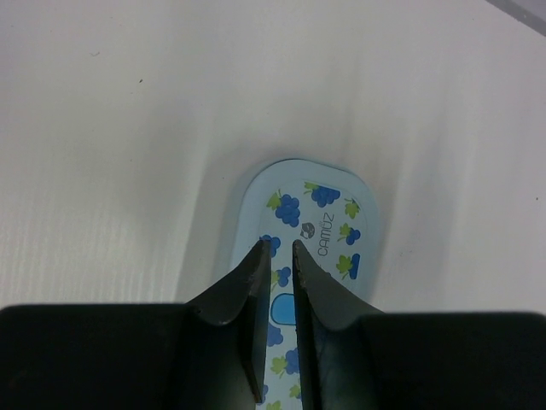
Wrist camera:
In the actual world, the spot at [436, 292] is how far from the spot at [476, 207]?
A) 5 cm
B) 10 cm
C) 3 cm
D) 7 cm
B)
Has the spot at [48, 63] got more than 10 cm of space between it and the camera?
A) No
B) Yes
B)
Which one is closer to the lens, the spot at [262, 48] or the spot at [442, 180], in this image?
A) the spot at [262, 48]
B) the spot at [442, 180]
A)
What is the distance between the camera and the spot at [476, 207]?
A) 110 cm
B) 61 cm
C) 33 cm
C)
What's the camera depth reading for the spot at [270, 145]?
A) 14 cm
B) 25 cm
B)
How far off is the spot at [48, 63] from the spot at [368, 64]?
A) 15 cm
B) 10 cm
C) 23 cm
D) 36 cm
C)
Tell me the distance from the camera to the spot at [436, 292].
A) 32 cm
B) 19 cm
A)
